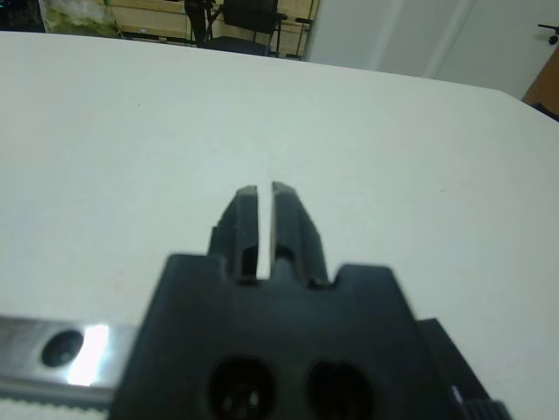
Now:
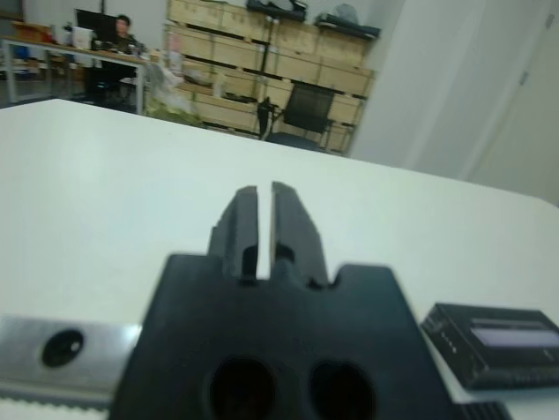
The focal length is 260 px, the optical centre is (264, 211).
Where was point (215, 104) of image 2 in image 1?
[135, 7]
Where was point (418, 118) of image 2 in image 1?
[382, 2]
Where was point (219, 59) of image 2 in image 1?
out of view
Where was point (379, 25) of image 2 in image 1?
out of view
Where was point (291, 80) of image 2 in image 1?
out of view
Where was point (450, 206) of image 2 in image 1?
[377, 104]
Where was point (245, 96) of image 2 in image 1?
out of view
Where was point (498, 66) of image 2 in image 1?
out of view
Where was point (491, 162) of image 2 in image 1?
[459, 52]
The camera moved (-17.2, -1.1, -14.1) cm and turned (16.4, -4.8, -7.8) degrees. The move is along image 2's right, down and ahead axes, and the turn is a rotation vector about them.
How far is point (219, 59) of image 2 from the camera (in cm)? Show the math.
Same point in image 1: out of view, so can't triangulate
Depth by eye ≈ 307.2 cm
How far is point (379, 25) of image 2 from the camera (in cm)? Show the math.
Same point in image 1: out of view, so can't triangulate
Depth by eye ≈ 286.7 cm
